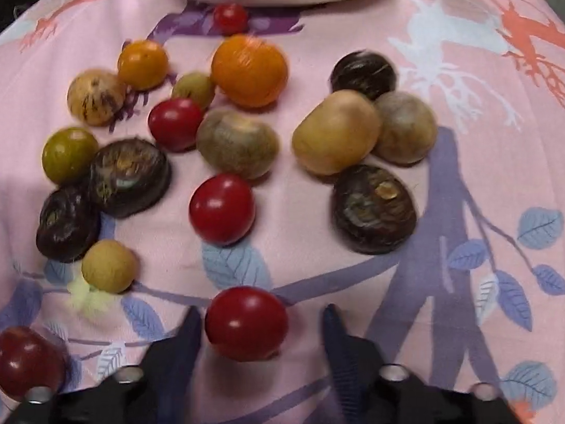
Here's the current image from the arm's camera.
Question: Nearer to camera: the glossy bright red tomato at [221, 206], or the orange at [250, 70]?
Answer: the glossy bright red tomato

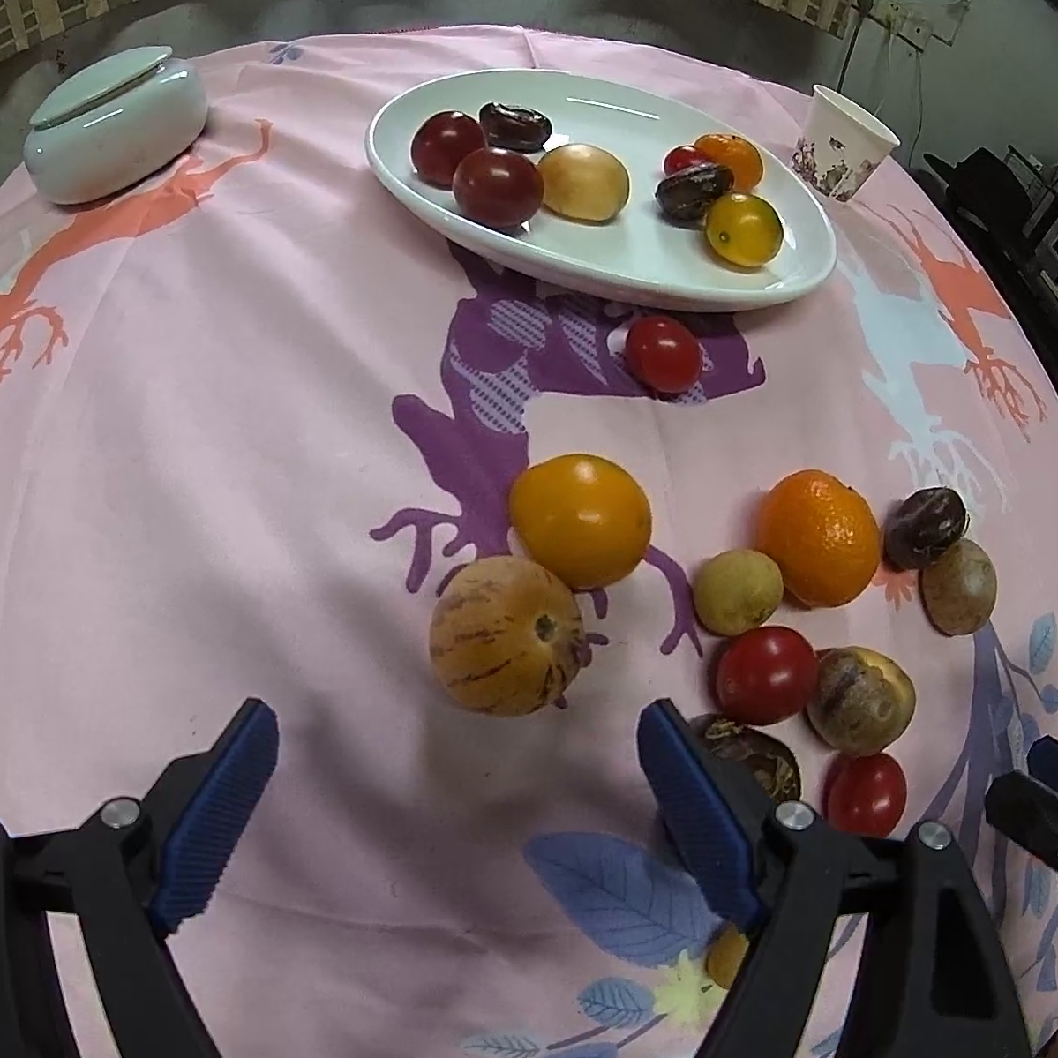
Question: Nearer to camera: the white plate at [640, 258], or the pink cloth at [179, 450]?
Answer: the pink cloth

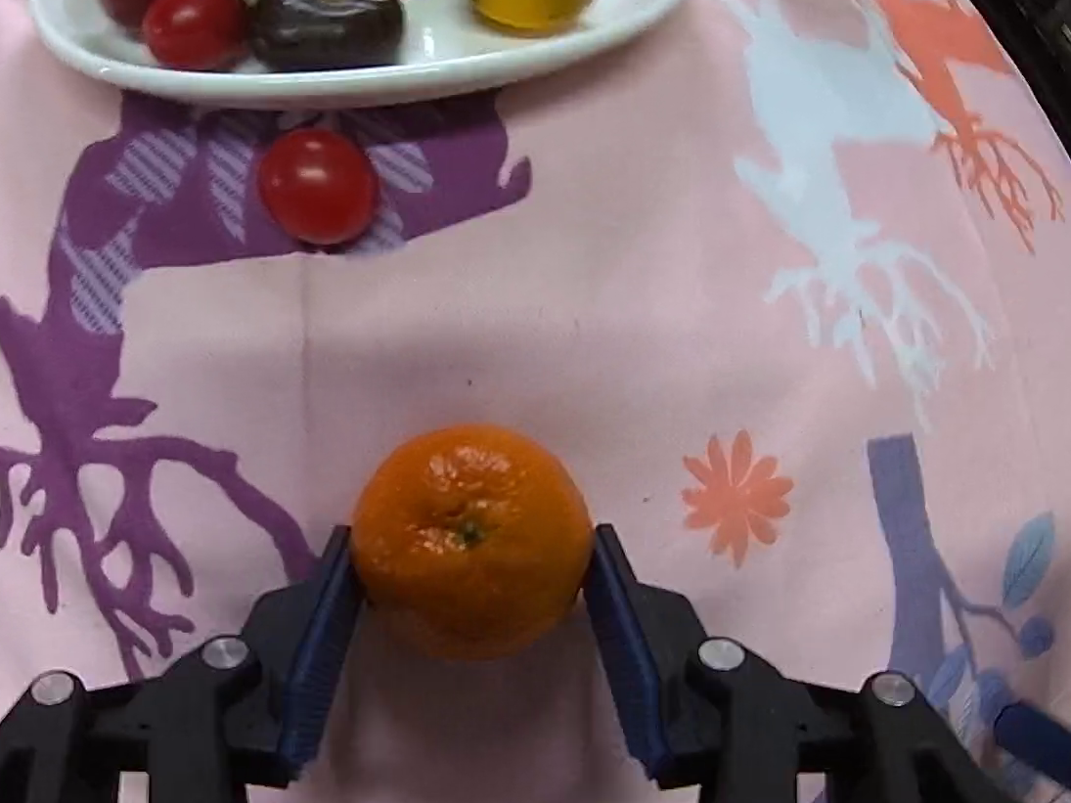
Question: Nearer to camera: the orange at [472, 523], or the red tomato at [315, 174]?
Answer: the orange

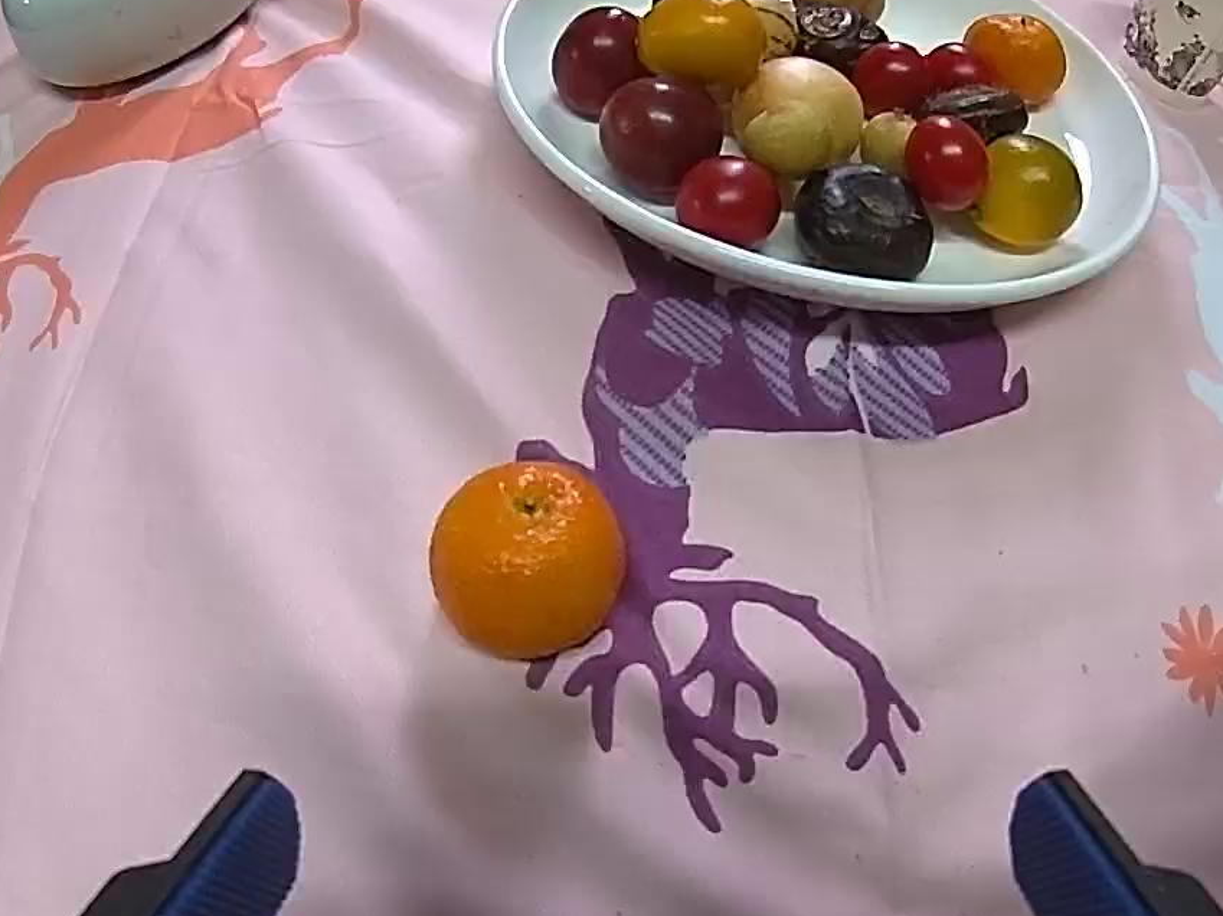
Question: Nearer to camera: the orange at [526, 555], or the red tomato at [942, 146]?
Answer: the orange

